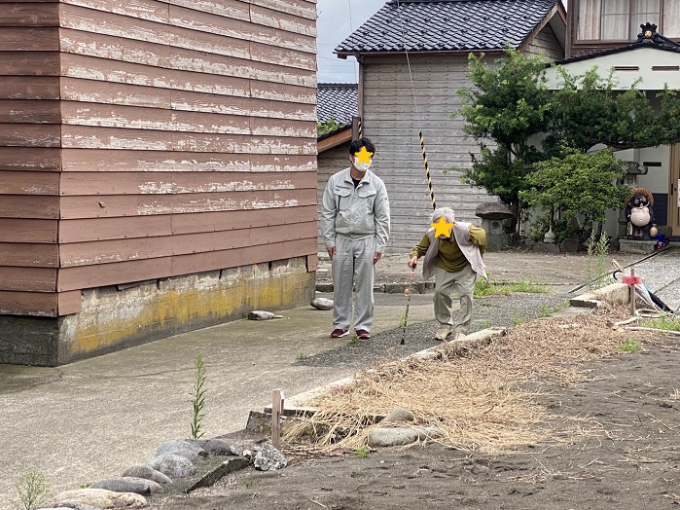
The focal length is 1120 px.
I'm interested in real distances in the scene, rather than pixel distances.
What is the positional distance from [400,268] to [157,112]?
29.3ft

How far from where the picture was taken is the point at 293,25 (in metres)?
12.7

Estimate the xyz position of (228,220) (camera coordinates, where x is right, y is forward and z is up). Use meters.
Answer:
(-1.14, 11.45, 0.35)

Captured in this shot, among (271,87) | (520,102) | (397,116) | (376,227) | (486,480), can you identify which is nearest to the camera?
(486,480)

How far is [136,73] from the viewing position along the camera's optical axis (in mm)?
9782

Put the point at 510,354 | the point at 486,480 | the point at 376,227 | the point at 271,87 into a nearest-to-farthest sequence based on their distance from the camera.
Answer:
the point at 486,480 → the point at 510,354 → the point at 376,227 → the point at 271,87

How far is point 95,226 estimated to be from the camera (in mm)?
9267

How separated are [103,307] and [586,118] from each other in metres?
14.0

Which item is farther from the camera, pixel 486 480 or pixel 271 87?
pixel 271 87

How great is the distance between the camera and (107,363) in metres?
9.10

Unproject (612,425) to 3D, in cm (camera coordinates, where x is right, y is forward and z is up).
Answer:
(150, 619, -94)

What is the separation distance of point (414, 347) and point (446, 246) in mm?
995

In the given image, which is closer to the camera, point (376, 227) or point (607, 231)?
point (376, 227)

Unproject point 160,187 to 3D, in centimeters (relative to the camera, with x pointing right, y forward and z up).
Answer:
(-163, 1019, 61)

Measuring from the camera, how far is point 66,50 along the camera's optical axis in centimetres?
878

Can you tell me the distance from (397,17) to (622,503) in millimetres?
23441

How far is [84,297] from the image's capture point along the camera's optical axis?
9188 millimetres

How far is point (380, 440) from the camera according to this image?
5.82m

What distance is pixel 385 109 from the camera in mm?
25906

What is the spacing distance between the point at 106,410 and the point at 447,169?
56.7ft

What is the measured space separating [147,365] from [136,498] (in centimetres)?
419

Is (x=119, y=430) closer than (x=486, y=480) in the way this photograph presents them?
No

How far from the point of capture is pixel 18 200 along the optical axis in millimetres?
8860
